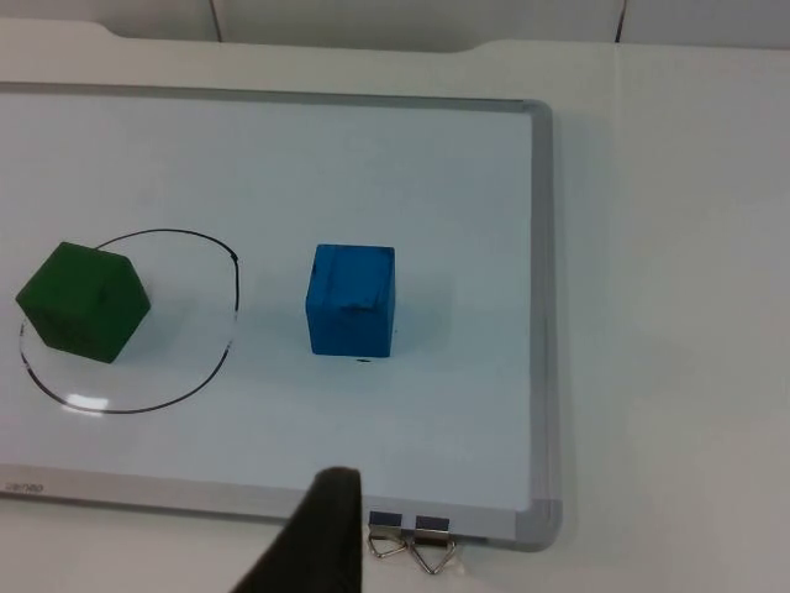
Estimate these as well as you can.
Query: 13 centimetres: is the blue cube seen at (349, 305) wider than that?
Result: no
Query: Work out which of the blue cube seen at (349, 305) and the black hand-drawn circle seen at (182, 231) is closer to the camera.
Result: the blue cube
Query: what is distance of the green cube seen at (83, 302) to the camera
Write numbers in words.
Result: forty-five centimetres
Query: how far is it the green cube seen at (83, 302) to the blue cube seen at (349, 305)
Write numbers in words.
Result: sixteen centimetres
